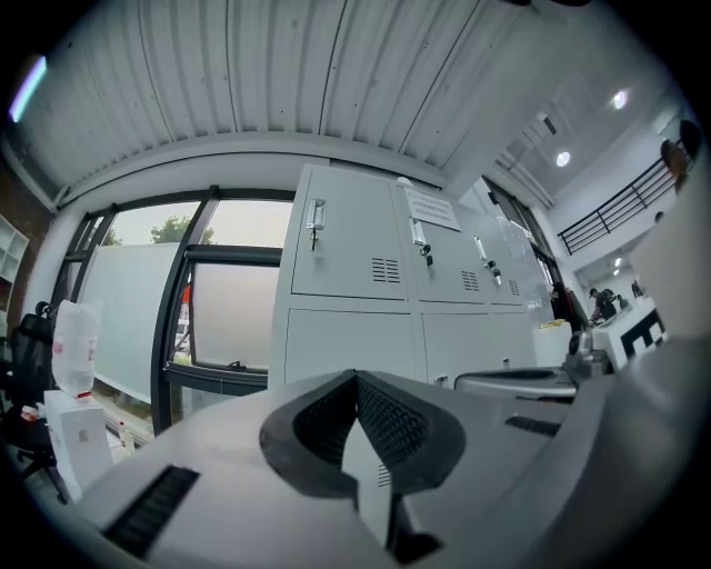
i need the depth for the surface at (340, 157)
120.0 centimeters

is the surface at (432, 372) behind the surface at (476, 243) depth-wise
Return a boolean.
False

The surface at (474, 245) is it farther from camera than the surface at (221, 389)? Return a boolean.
False

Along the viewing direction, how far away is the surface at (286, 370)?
27.3 centimeters

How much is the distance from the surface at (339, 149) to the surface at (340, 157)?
7.0 centimeters

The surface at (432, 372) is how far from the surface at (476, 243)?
50.0 centimeters

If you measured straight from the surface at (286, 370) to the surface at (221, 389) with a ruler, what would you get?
89.5 centimeters

